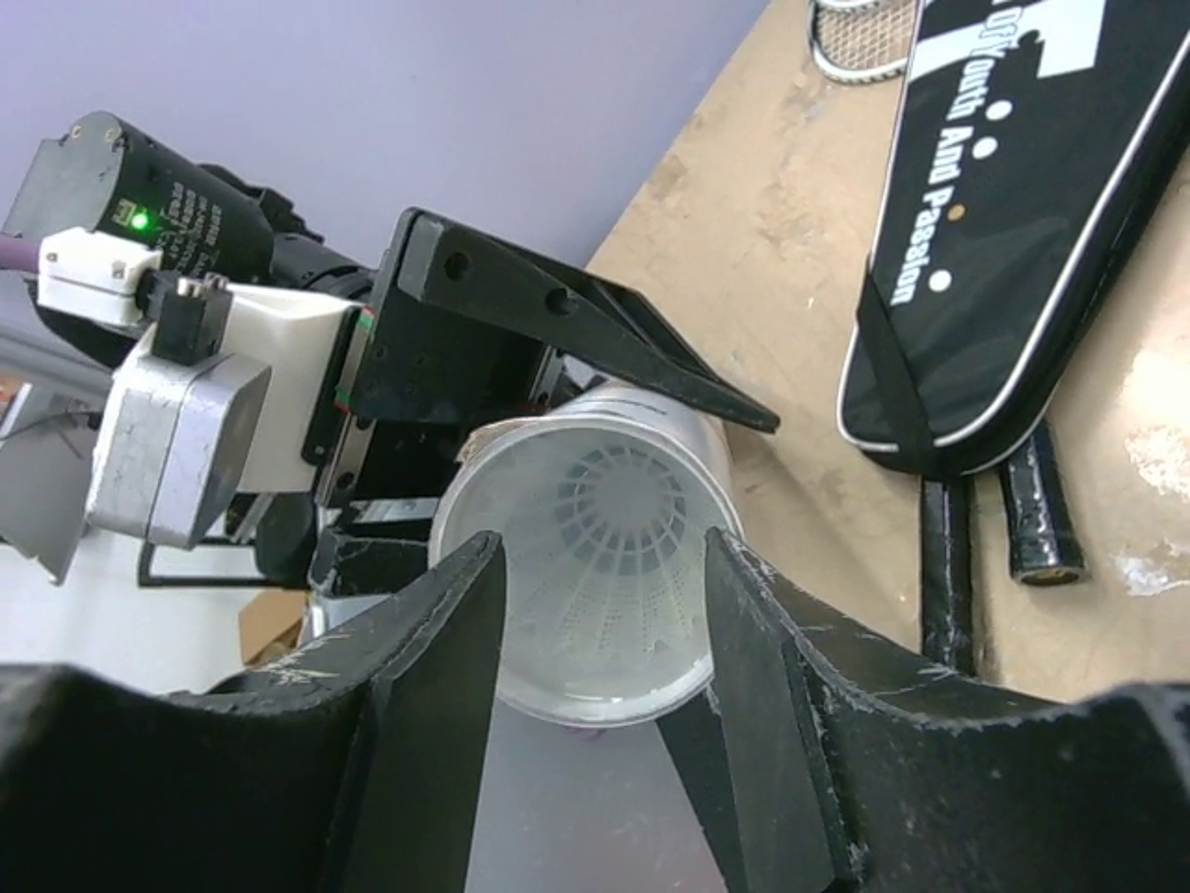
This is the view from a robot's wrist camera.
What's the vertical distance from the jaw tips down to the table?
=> roughly 10.3 inches
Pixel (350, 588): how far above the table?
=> roughly 10.7 inches
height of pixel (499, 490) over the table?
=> roughly 11.0 inches
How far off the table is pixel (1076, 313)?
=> roughly 1.5 inches
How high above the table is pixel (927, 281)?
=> roughly 1.6 inches
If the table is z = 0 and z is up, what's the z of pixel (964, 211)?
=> roughly 1.7 inches
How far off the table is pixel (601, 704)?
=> roughly 9.9 inches
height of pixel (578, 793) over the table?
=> roughly 0.0 inches
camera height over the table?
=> roughly 14.1 inches
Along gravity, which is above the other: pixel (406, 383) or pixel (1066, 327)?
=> pixel (406, 383)
